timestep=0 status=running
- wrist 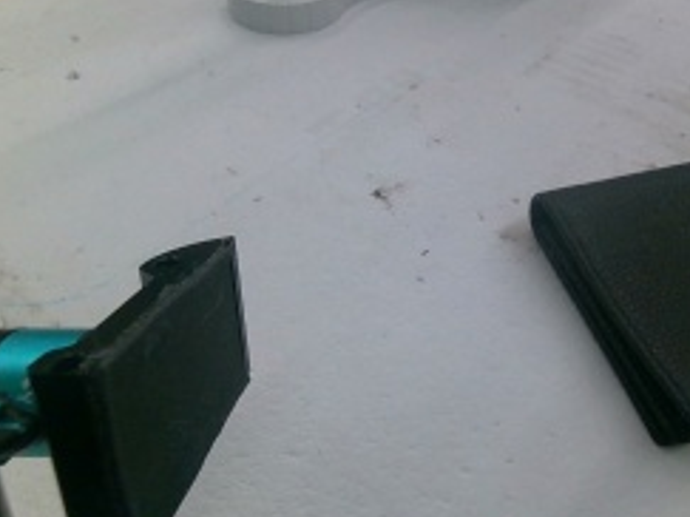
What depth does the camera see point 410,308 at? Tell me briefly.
Estimated at 19.7 cm.
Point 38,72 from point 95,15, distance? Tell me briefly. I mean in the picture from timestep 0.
Estimated: 5.4 cm.
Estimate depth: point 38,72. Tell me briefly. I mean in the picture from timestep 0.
Close to 29.6 cm.
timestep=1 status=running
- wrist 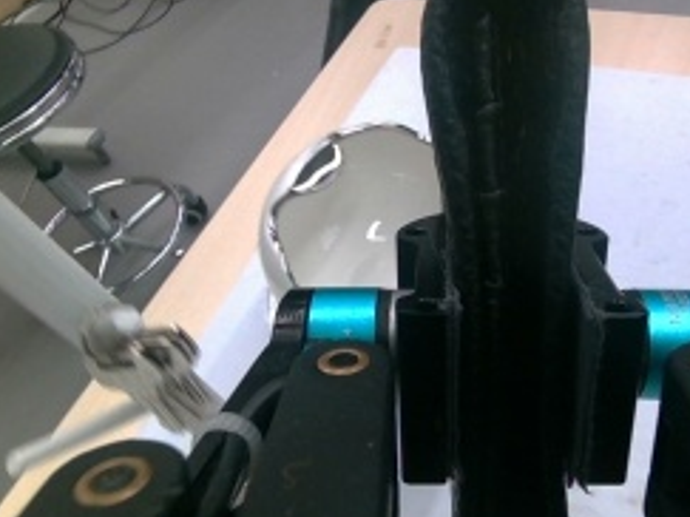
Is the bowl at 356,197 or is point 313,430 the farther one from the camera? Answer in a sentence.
It's the bowl at 356,197.
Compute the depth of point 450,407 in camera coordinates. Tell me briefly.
8.5 cm from the camera.
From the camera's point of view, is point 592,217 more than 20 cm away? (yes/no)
Yes.
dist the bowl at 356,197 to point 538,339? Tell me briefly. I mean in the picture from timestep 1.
Straight line: 31.8 cm.
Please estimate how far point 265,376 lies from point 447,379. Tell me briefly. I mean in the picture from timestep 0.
5.2 cm or so.
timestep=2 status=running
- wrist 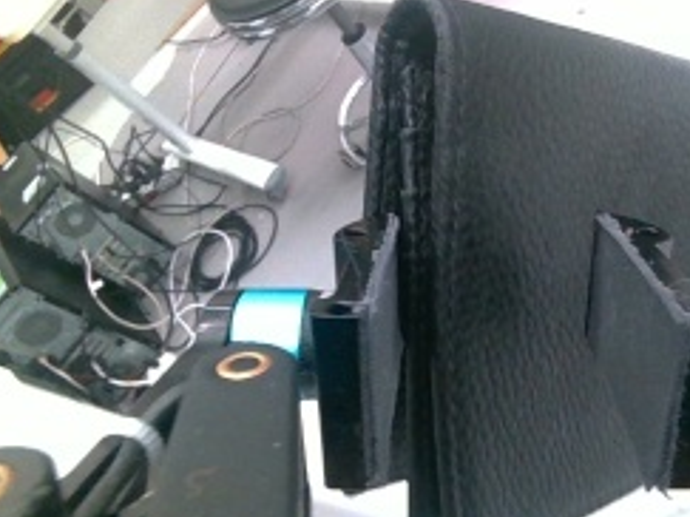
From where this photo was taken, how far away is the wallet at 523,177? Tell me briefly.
Approximately 12.4 cm.
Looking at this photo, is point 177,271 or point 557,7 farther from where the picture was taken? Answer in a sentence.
Point 177,271 is deeper.
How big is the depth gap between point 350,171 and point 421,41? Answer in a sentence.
The gap is 129.4 cm.
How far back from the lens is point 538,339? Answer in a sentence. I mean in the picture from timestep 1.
The camera is 8.4 cm from point 538,339.
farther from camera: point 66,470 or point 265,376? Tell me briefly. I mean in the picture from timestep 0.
Probably point 265,376.
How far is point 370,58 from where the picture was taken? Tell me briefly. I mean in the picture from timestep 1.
Close to 63.2 cm.
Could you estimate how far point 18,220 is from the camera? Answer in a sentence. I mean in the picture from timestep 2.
It's about 146.3 cm away.
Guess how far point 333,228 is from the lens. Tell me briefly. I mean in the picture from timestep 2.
About 136.0 cm.
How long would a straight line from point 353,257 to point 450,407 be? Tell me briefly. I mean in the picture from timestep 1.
Estimated: 31.8 cm.
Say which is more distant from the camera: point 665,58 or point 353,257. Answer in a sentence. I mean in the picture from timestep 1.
Point 665,58 is deeper.
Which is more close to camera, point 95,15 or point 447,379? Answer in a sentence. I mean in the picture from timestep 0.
Point 447,379 is the nearer one.
